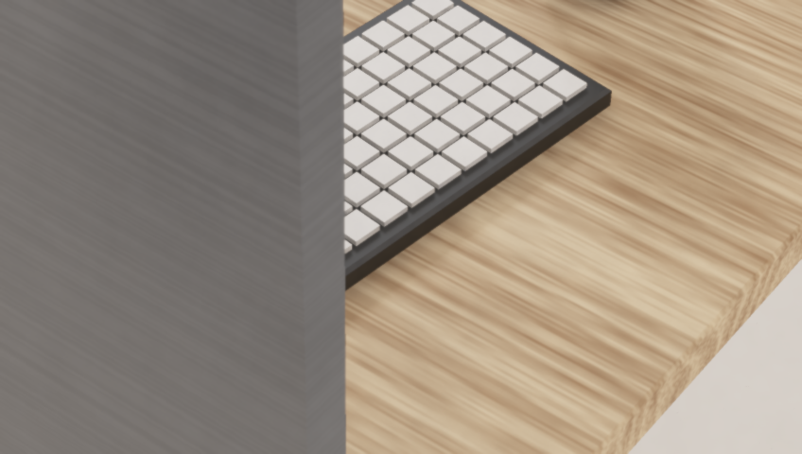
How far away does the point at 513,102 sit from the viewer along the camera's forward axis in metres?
1.116

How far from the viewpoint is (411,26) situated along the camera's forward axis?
1.155 m

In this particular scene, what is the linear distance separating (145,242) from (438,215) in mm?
389

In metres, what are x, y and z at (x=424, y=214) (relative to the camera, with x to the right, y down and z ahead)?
(0.011, -0.006, 1.054)

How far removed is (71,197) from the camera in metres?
0.696

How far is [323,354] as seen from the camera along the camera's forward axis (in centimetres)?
67.4

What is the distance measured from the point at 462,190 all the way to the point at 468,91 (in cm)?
7.2

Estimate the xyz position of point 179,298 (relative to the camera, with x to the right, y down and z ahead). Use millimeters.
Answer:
(-71, 23, 690)

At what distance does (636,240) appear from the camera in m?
1.063

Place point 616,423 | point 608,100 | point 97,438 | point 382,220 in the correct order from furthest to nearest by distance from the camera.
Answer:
1. point 608,100
2. point 382,220
3. point 616,423
4. point 97,438

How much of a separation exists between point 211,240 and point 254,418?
0.073 metres

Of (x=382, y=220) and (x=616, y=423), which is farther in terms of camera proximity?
(x=382, y=220)

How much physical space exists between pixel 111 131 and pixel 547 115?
478 mm

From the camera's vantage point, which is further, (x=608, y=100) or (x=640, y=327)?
(x=608, y=100)

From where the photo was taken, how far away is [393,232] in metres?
1.045

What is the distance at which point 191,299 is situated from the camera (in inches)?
27.00

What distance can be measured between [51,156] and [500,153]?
0.429 metres

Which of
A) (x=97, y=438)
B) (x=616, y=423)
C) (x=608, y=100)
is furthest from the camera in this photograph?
(x=608, y=100)

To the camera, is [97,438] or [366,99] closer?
[97,438]

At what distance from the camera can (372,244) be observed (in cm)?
103.8

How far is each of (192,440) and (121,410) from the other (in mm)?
34

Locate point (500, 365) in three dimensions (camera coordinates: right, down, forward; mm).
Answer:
(46, 64, 1001)

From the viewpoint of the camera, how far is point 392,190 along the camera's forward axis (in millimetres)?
1062
